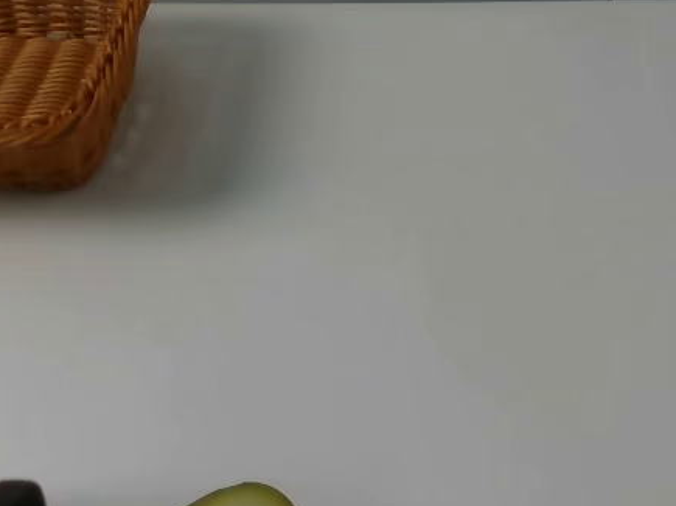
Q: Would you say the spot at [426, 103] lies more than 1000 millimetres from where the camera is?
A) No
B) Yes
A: A
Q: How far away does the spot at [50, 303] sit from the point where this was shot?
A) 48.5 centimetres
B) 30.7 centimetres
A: A
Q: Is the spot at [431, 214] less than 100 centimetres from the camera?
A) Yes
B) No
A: A
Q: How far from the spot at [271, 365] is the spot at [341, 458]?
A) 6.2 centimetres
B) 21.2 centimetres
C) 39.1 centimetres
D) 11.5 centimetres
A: A
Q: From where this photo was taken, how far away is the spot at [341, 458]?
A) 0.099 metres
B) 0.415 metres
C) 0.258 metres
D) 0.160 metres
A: B
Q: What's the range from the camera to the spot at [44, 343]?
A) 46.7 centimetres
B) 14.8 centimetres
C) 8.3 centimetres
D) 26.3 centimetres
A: A
